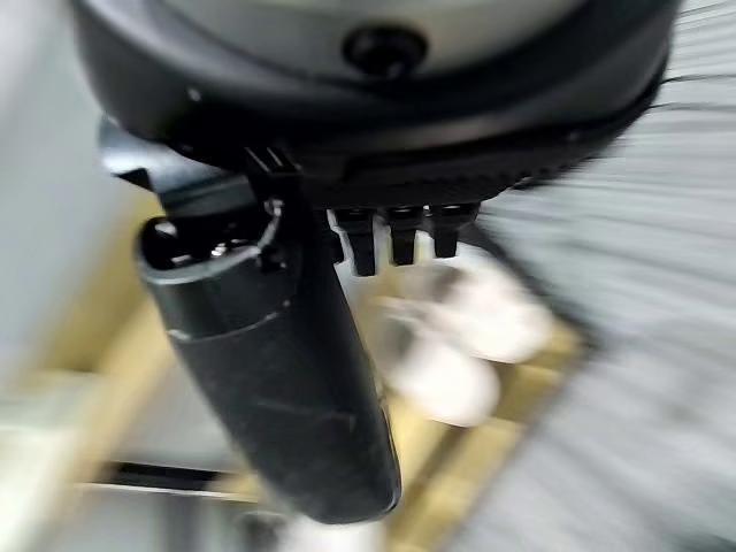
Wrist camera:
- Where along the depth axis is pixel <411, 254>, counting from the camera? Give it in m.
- approx. 0.149 m
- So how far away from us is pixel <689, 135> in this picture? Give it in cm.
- approx. 62.6 cm
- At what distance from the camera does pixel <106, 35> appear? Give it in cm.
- approx. 4.1 cm
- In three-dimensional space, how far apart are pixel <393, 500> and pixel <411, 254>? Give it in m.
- approx. 0.093 m
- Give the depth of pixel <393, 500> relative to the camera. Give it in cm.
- approx. 8.4 cm
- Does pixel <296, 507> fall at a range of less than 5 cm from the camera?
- no
